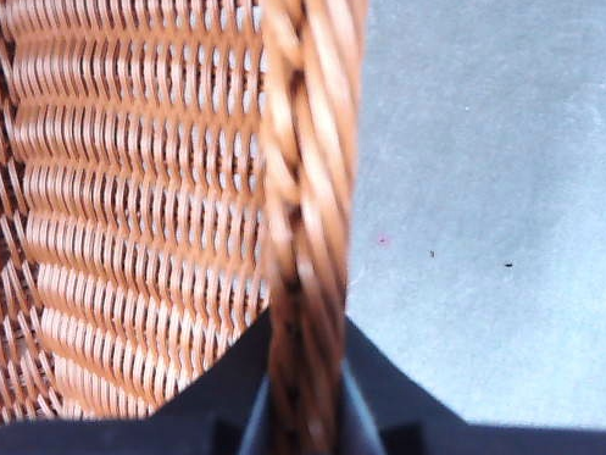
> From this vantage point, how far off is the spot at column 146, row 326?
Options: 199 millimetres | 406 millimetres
199 millimetres
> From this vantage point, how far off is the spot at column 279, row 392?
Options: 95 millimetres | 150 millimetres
95 millimetres
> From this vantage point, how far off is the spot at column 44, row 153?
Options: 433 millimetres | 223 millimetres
223 millimetres
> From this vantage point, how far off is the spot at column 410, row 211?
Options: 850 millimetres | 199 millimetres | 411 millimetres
411 millimetres
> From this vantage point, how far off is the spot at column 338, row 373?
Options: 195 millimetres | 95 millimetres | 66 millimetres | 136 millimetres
95 millimetres
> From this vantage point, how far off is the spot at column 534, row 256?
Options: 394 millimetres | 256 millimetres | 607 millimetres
394 millimetres
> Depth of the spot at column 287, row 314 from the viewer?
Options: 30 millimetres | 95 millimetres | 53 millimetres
95 millimetres
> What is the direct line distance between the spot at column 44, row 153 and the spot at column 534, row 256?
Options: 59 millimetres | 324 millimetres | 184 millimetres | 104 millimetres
324 millimetres
